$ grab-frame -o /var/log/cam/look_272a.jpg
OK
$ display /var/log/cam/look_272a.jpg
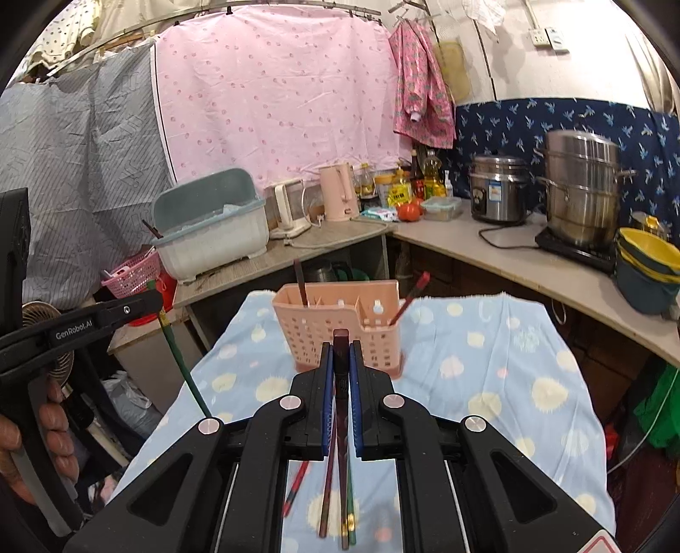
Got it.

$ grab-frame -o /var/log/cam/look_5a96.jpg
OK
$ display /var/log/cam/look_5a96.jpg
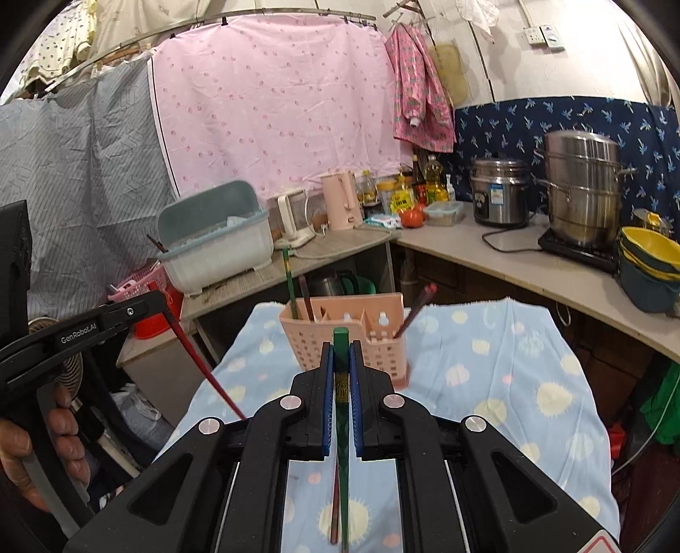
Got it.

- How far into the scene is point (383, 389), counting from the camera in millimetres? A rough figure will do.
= 84
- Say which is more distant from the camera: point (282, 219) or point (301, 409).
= point (282, 219)
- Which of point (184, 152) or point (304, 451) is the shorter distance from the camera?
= point (304, 451)
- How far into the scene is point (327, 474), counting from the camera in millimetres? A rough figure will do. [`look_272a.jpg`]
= 269
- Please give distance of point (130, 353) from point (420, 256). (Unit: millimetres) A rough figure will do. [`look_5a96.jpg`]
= 1201
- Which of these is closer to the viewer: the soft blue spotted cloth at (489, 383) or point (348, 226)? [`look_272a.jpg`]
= soft blue spotted cloth at (489, 383)
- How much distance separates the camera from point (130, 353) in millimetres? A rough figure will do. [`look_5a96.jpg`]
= 697
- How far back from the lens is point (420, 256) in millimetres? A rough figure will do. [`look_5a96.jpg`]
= 1062
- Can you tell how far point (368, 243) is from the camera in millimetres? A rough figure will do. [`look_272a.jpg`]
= 1086
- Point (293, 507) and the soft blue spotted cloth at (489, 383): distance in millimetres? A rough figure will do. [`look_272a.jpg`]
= 325
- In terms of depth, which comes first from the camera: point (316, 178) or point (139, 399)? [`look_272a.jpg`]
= point (139, 399)
